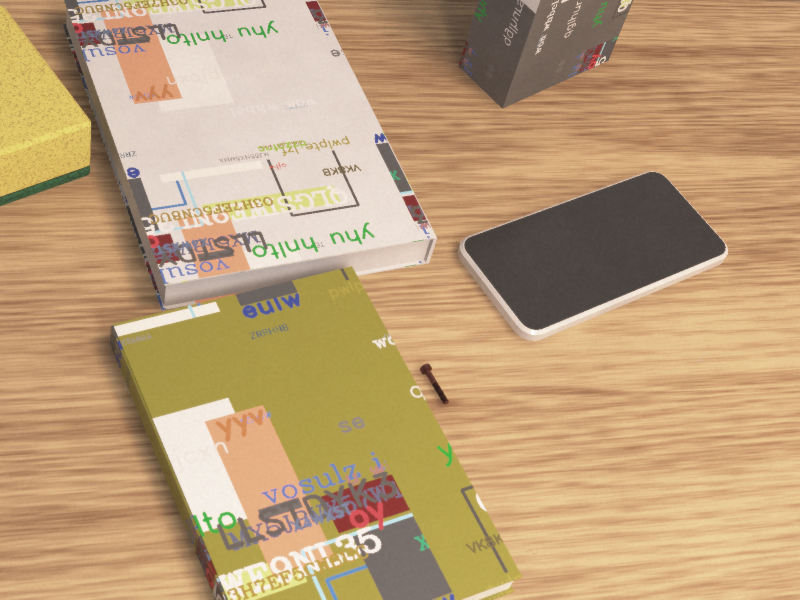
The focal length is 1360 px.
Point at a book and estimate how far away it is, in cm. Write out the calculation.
Location: (307, 450)
Endpoints: (180, 513), (430, 409)
Apparent size = √((430 − 180)² + (513 − 409)²) = 271 px
Real size ≈ 12.6 cm
Depth = focal length × real size ÷ apparent size = 1360 × 12.6 ÷ 271 = 63.2 cm
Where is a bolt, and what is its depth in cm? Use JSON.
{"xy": [434, 383], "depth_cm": 65.5}
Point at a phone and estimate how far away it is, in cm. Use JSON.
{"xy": [590, 254], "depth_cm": 72.3}
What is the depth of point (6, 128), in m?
0.656
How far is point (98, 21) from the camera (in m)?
0.742
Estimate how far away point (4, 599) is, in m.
0.550
